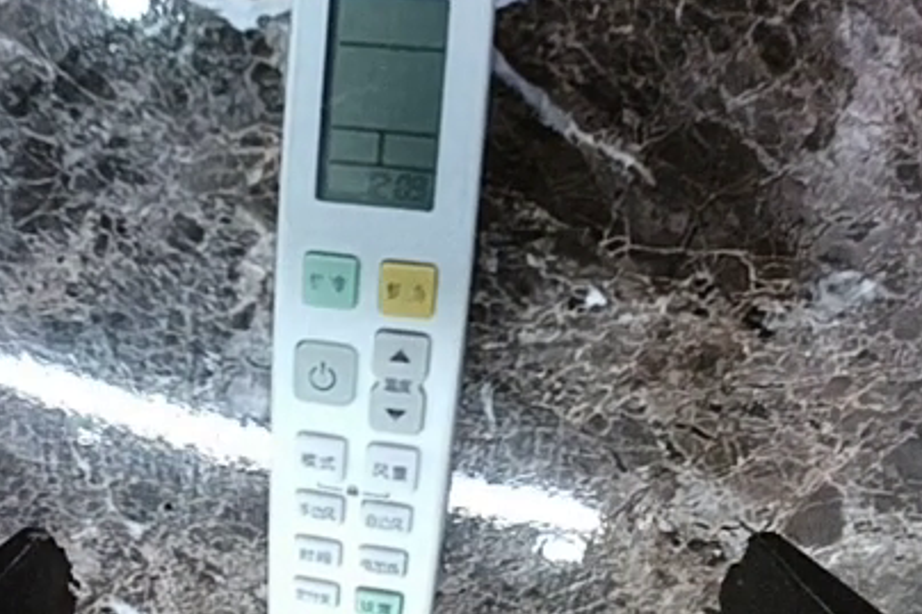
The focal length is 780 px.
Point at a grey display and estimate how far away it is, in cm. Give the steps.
Position in the image: (386, 39)
Endpoints: (325, 95), (441, 104)
Span in pixels = √((441 − 325)² + (104 − 95)²) = 116 px
Actual span ≈ 2.1 cm
Distance = focal length × actual span / span in pixels = 780 × 2.1 / 116 = 14.1 cm
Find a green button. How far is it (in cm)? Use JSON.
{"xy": [332, 275], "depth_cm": 13.9}
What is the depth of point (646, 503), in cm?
15.8
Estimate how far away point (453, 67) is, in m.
0.133
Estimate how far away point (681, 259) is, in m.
0.150
